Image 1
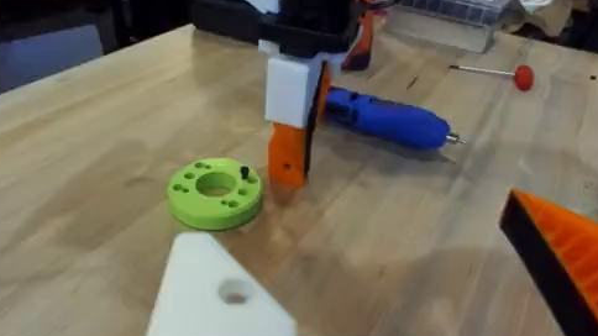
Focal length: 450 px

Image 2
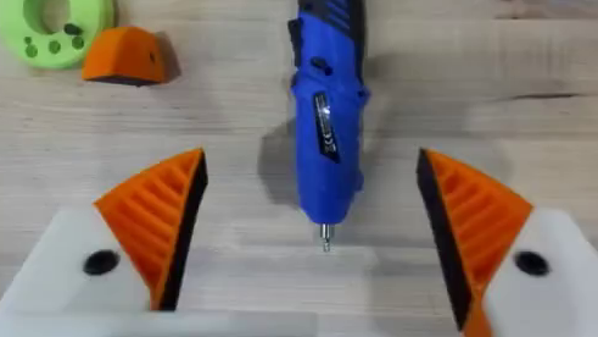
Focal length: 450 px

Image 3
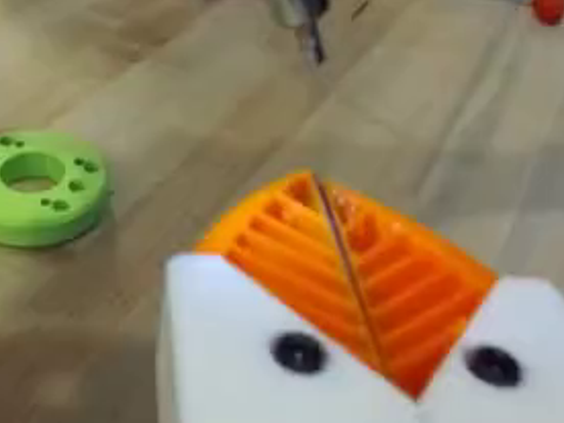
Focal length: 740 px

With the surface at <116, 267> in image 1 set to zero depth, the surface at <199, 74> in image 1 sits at 299 millimeters.
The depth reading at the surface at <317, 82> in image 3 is 577 millimeters.
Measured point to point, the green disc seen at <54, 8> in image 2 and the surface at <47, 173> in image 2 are 135 millimeters apart.
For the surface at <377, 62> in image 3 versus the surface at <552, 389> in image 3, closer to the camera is the surface at <552, 389> in image 3.
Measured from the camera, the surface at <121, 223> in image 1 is 400 millimeters away.
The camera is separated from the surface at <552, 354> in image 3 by 128 millimeters.
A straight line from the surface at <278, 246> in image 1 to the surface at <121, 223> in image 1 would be 143 millimeters long.
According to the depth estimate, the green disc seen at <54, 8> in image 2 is 355 millimeters from the camera.
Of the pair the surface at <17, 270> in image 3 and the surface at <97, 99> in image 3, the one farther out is the surface at <97, 99> in image 3.
